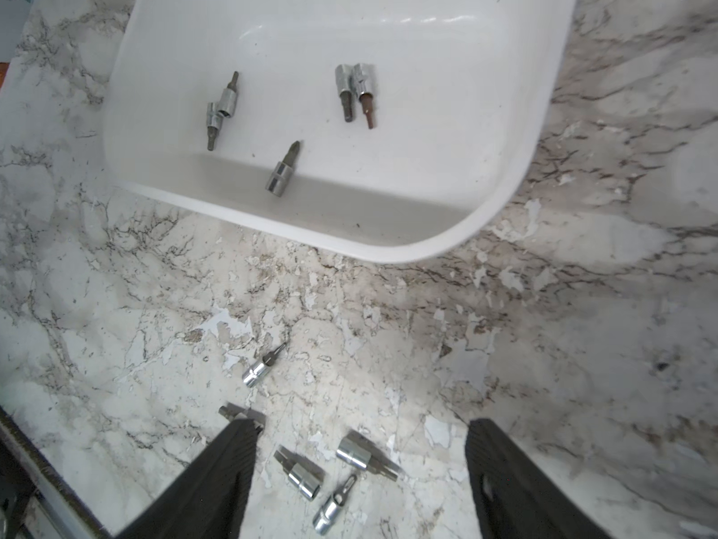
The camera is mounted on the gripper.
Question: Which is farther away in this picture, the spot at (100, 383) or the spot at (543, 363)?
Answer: spot at (100, 383)

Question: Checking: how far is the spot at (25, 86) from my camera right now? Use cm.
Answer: 35.4

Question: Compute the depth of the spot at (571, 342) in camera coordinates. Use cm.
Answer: 14.4

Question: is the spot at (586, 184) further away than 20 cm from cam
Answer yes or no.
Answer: no

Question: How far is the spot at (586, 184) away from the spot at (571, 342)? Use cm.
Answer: 7.2

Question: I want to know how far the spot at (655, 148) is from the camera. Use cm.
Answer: 14.3

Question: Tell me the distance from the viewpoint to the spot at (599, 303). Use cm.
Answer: 14.2

